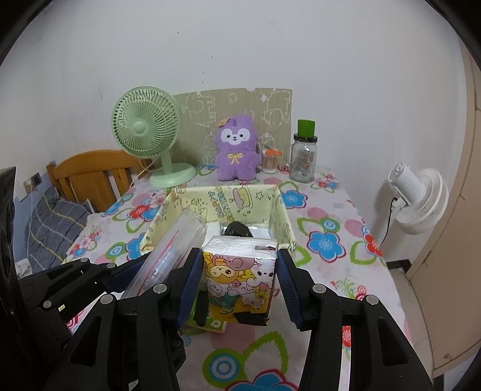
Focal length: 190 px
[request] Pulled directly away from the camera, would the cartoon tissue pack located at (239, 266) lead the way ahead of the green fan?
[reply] No.
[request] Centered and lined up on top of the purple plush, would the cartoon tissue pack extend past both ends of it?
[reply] No.
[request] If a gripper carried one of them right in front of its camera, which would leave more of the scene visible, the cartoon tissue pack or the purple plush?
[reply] The cartoon tissue pack.
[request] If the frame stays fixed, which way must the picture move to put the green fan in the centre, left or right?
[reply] Right.
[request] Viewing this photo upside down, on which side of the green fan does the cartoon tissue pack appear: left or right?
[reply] Left.
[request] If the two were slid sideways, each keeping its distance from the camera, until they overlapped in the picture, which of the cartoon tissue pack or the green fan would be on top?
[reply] The cartoon tissue pack.
